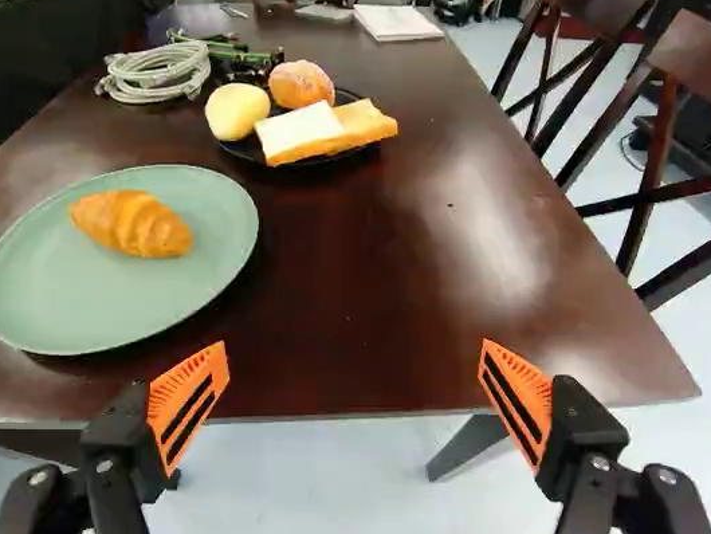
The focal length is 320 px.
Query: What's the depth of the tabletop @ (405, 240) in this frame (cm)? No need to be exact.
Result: roughly 35 centimetres
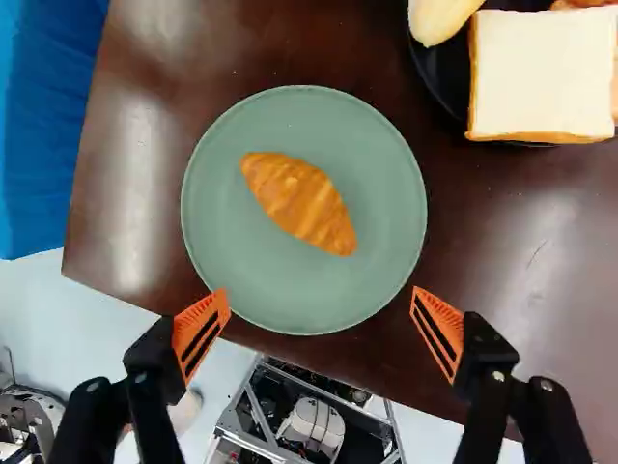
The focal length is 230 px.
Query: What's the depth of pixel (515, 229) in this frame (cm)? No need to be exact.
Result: roughly 24 centimetres
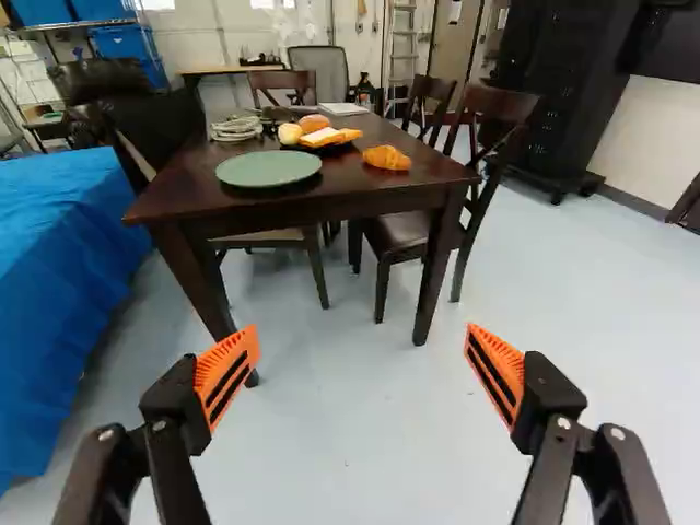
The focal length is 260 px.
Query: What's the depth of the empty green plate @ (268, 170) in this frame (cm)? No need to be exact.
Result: roughly 65 centimetres
